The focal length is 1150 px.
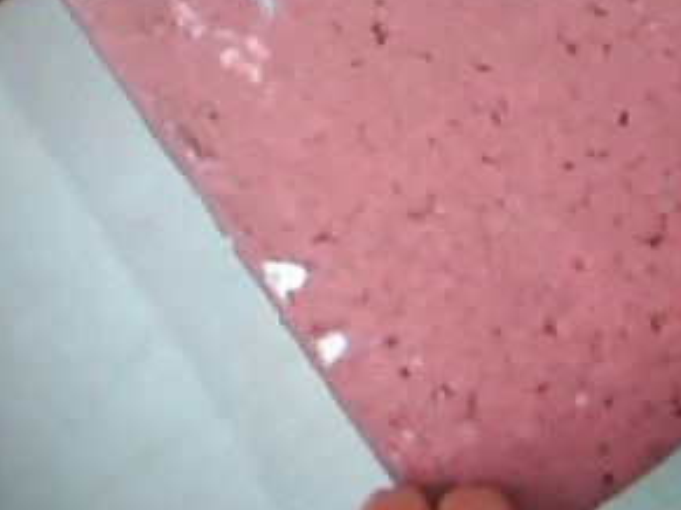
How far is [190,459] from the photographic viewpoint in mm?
172

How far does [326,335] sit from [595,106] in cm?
3.9

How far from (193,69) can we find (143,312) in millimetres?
60

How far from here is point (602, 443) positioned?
115 millimetres

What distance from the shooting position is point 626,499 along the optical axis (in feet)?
0.547

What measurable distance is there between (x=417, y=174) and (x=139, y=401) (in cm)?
7.1

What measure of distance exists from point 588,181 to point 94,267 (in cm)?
8.8

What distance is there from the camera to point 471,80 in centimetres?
12.6

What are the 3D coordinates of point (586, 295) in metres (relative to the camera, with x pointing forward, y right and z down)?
(0.119, 0.026, 0.004)

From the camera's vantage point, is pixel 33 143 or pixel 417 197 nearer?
pixel 417 197

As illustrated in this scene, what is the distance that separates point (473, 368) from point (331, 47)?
3.9cm

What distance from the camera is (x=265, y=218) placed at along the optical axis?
0.123 meters

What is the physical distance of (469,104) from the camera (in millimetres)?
125

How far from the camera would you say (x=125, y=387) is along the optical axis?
17.6cm

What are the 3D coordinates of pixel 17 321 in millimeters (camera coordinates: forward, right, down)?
(180, -49, 10)

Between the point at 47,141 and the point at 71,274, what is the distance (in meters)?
0.022

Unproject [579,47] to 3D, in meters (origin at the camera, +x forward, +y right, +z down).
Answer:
(0.127, 0.026, -0.023)

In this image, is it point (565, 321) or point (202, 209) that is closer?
point (565, 321)

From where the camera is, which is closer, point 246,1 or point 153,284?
point 246,1

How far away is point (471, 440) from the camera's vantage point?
0.116m

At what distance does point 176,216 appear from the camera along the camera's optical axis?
18.3cm
